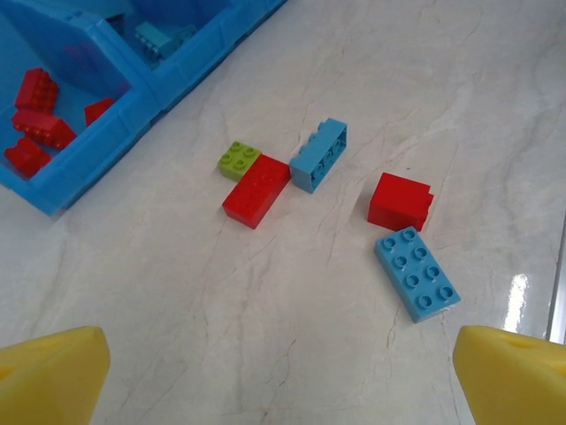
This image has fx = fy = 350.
Question: Of the red brick seen at 256,190 or the chunkier red block seen at 400,201, which would a right-moving sweep hit last?
Answer: the chunkier red block

Question: Is the list [the red brick seen at 256,190, the chunkier red block seen at 400,201] already sorted by image x from smallest to largest, with x growing rightward?
Answer: yes

Question: Cropping slivers off the image's upper edge, which object is lost sooner, the chunkier red block seen at 400,201 or the flat light blue eight-stud brick seen at 416,274?
Answer: the chunkier red block

Question: Which thirds line could the flat light blue eight-stud brick seen at 416,274 reach without crossing the centre of the frame: right or left?
Answer: right

